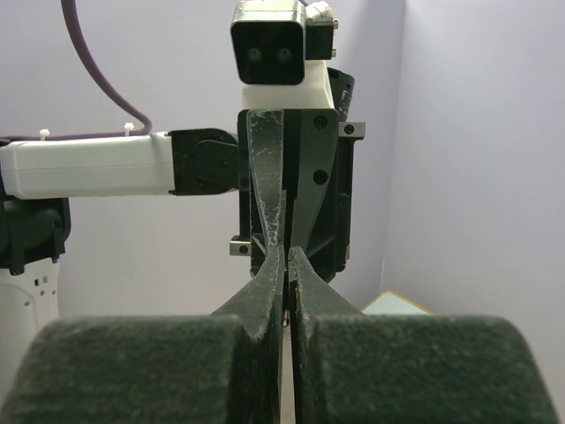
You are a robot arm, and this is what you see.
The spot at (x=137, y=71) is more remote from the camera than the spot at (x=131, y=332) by 0.61 meters.
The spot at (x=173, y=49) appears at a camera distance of 0.66 meters.
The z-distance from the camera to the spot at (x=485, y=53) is 0.71 meters.
